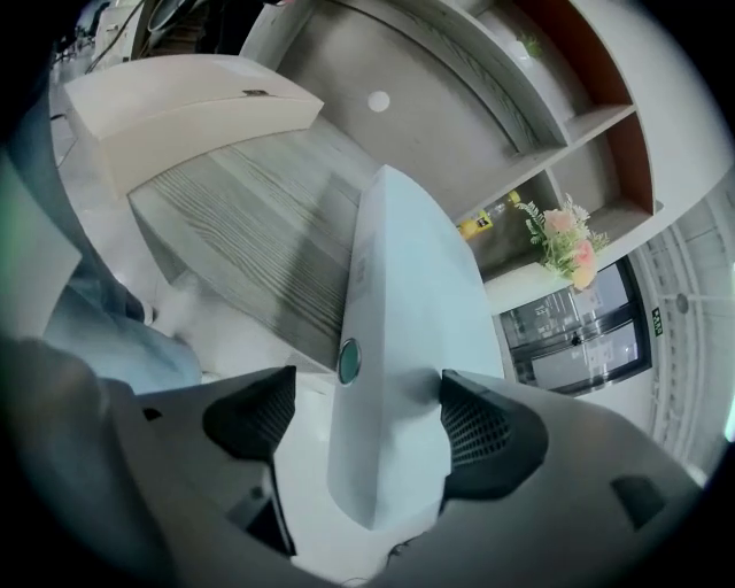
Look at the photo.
depth at the spot at pixel (451,157) = 32.7 cm
camera depth of the box at (407,298) = 10.1 cm
closer: the spot at pixel (343,193) or the spot at pixel (310,176) = the spot at pixel (310,176)
camera range to the spot at pixel (341,217) = 19.8 cm
the spot at pixel (511,272) distance to camera = 32.4 cm
camera range to the spot at pixel (249,198) = 12.7 cm
range to the spot at pixel (393,201) = 13.2 cm
